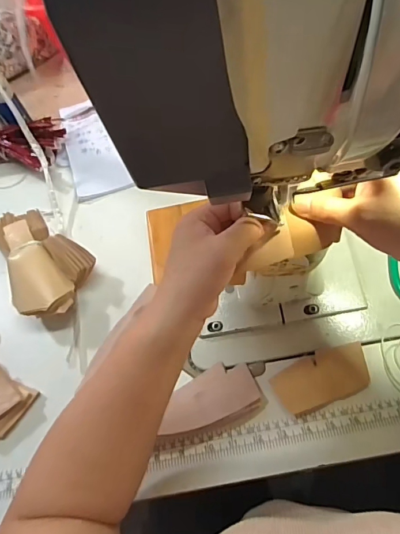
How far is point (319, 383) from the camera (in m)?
0.445
